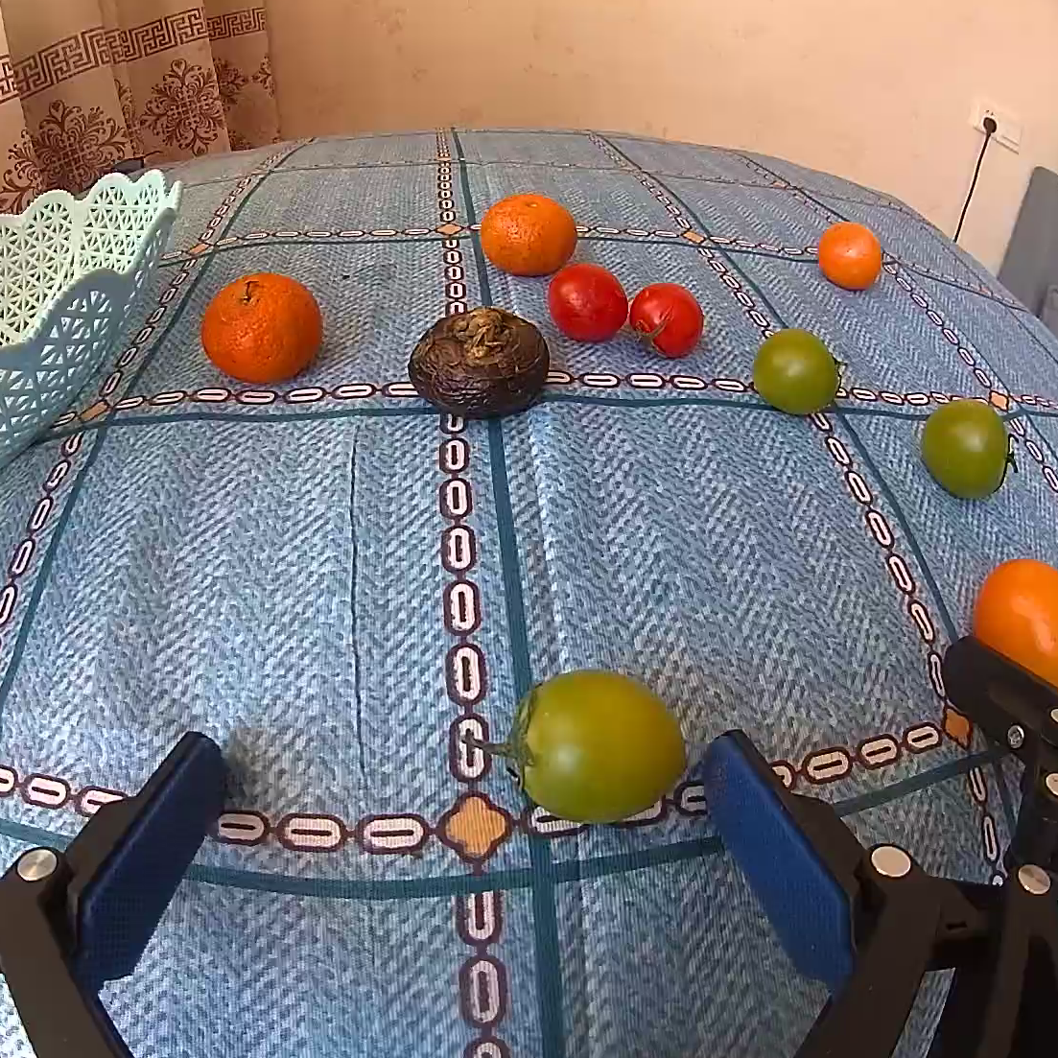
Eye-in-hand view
Input: From this photo, how wide is the dark wrinkled fruit at (479, 363) (inches)? Number only.
Output: 1.6
Input: Out of the dark wrinkled fruit at (479, 363) and the blue patterned cloth at (394, 969), which one is the farther away?
Output: dark wrinkled fruit
Input: If I'm looking through this camera, how far away is the green tomato at (597, 748) (inches)? Number only.
Output: 3.6
